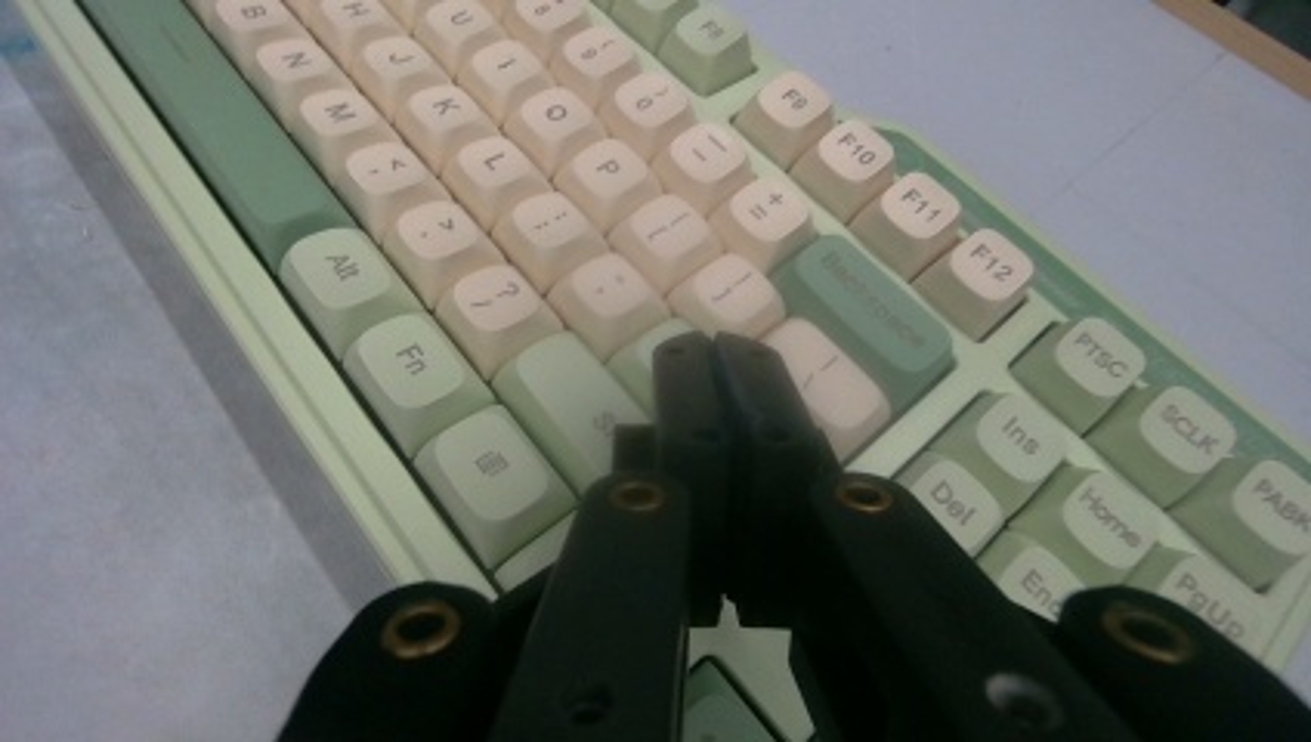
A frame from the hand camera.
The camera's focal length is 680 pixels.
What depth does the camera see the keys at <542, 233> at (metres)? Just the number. 0.130
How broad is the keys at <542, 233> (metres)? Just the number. 0.016
